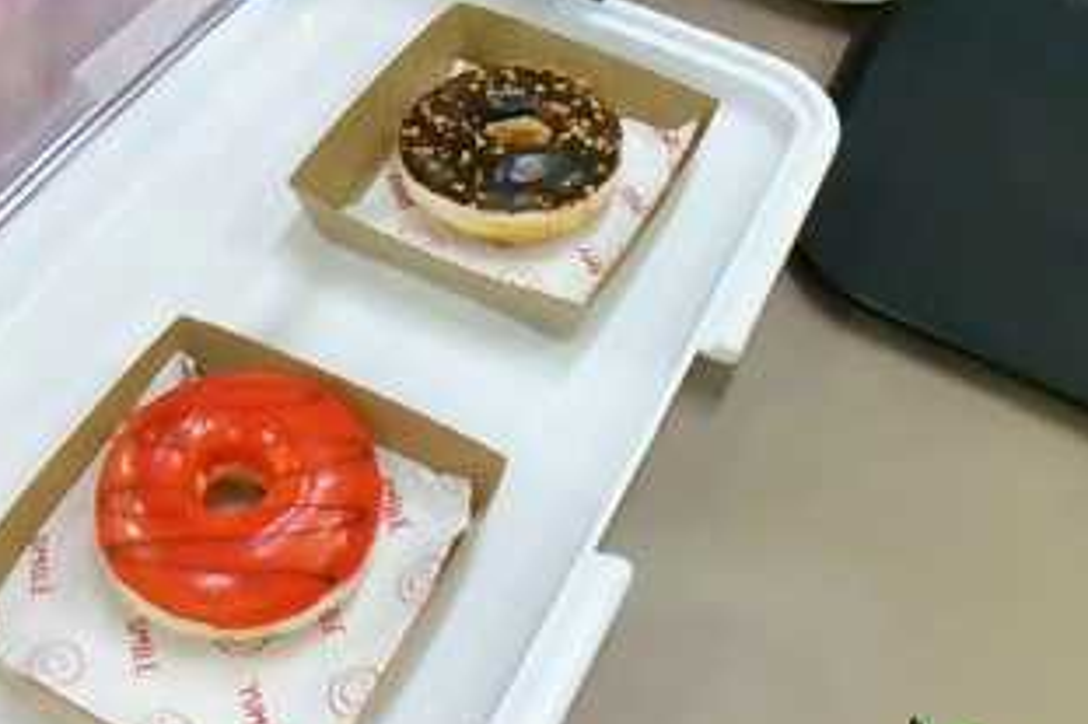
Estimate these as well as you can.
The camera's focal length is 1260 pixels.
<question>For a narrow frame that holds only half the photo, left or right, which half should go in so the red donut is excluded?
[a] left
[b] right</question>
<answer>[b]</answer>
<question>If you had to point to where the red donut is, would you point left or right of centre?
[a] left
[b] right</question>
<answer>[a]</answer>
